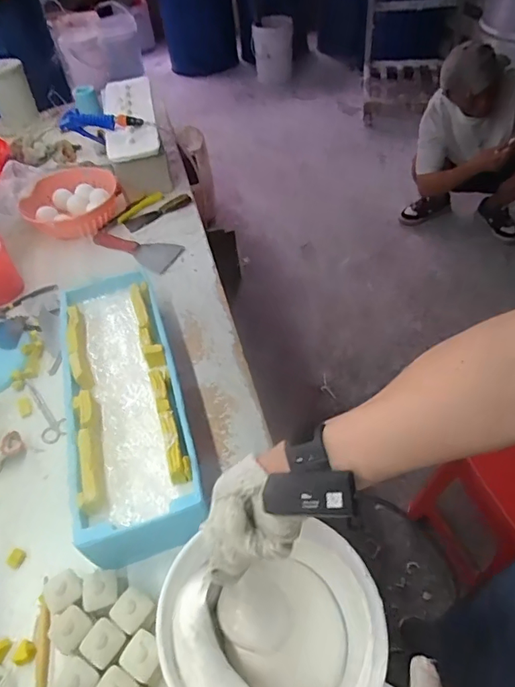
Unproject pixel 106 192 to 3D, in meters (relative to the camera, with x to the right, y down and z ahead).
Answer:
(-0.387, -0.387, 1.213)

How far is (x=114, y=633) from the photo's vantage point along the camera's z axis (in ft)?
1.733

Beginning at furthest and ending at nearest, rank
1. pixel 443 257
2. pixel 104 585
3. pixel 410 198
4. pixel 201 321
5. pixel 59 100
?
pixel 410 198 → pixel 443 257 → pixel 59 100 → pixel 201 321 → pixel 104 585

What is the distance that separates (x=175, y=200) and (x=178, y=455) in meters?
0.781

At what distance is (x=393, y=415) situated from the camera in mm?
372

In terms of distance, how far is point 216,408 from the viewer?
0.778 metres

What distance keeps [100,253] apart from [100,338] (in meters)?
0.402

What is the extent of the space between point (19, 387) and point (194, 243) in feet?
1.555

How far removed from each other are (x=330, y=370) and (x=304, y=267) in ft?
2.000

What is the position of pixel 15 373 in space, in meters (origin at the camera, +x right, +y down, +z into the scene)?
(-0.430, 0.053, 0.844)

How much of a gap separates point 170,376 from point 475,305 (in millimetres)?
1637

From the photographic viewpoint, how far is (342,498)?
35.5 centimetres

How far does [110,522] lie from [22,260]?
75.1 cm

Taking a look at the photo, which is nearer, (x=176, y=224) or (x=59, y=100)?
(x=176, y=224)

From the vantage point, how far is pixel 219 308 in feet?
3.034

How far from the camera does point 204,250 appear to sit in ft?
3.446

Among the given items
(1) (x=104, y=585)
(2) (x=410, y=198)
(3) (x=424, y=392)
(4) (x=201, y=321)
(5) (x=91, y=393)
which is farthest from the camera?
(2) (x=410, y=198)

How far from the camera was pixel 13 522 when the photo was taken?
0.676 m

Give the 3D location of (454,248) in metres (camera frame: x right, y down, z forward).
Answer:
(0.826, -0.398, 1.989)

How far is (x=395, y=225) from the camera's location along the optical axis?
249.8cm

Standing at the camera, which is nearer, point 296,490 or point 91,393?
point 296,490

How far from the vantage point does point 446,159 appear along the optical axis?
5.848 ft

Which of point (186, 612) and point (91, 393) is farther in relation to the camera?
point (91, 393)
